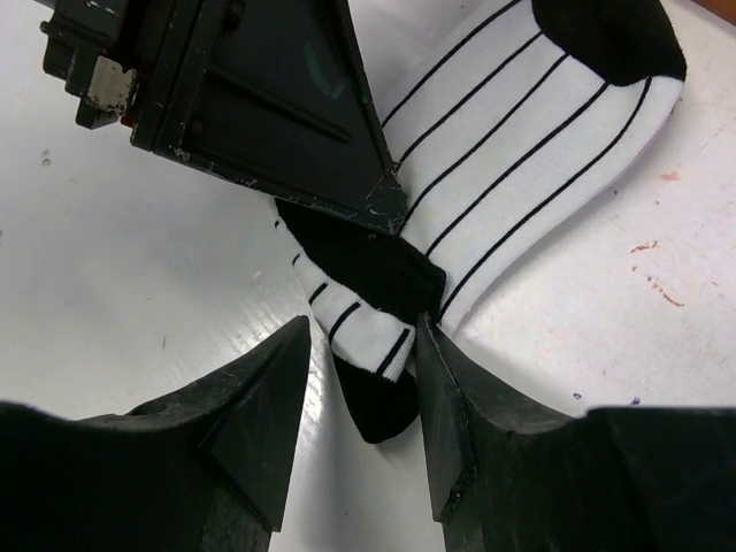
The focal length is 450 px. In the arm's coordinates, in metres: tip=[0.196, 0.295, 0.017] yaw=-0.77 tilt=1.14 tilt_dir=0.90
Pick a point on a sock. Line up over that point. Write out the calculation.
Sock: at (533, 106)
Going straight down, the gripper lands at: (365, 331)
Error right in the image ≈ 0.061 m
Error up in the image ≈ 0.081 m
Image right, in the arm's axes = (cos(yaw), sin(yaw)) = (cos(-0.77), sin(-0.77)) = (0.718, -0.696)
Image up, in the arm's axes = (-sin(yaw), cos(yaw)) = (0.696, 0.718)
Move = error right × image right + error up × image up = 0.061 × (0.718, -0.696) + 0.081 × (0.696, 0.718) = (0.100, 0.016) m
Target = tip + move = (0.196, 0.295) + (0.100, 0.016) = (0.296, 0.311) m
Length of the move = √(0.100² + 0.016²) = 0.101 m
Lined up to begin with (within 0.02 m)? 0.101 ≥ 0.02, so no
